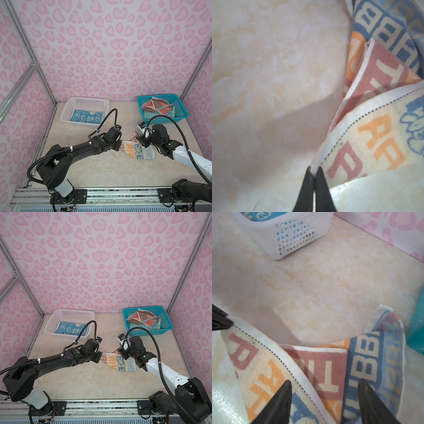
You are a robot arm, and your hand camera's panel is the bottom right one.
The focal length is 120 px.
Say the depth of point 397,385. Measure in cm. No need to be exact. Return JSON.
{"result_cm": 20}
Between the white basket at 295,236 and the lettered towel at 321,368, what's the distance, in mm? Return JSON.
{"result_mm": 282}
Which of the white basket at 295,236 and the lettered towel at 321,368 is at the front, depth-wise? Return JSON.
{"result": "lettered towel"}
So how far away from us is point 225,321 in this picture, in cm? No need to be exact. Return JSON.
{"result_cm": 16}
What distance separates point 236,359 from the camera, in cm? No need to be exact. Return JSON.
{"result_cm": 18}
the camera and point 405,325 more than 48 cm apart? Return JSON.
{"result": false}
